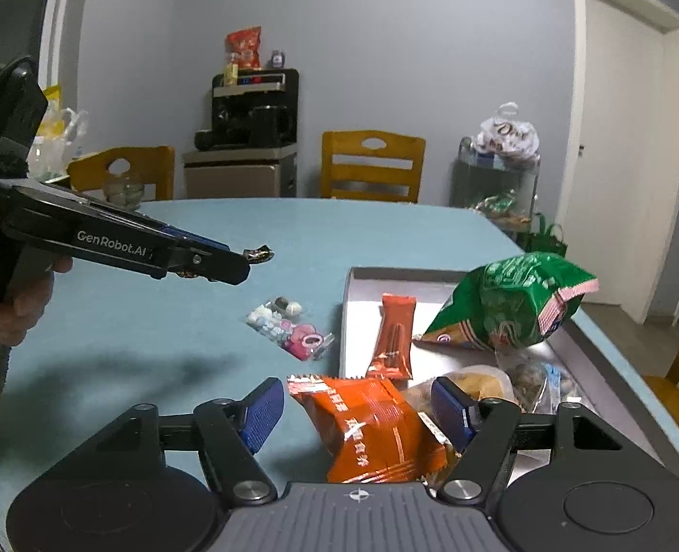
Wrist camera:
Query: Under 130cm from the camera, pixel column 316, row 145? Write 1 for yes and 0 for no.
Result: 0
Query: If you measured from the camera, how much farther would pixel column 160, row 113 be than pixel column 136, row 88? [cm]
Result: 28
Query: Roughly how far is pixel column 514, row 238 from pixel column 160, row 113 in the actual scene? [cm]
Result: 193
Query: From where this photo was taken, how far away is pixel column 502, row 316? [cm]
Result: 24
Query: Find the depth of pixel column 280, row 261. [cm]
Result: 47
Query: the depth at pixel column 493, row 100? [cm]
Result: 141
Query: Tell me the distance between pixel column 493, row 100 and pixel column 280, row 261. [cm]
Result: 148
